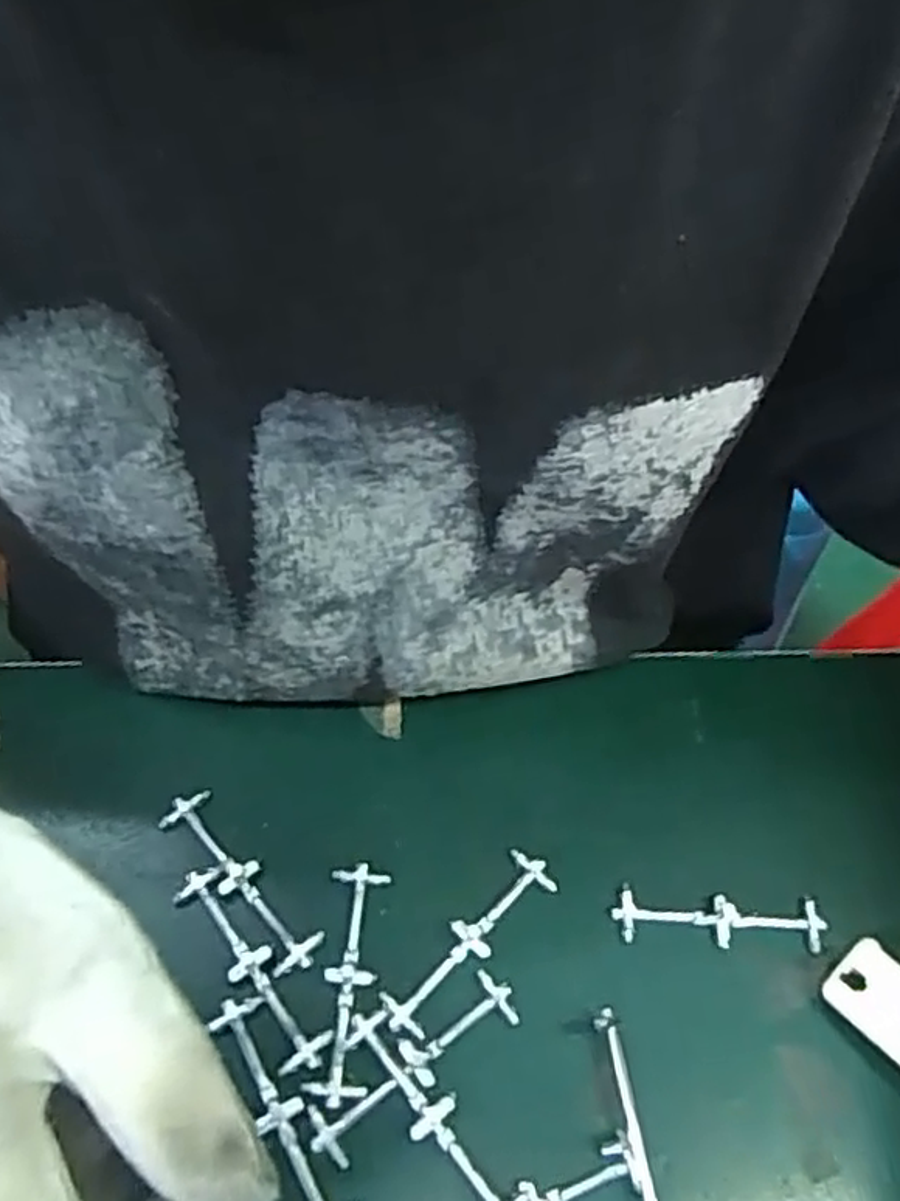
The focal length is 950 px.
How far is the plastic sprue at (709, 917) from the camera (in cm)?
31.8
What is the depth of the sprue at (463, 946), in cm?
30.8
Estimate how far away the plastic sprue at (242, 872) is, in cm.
31.3
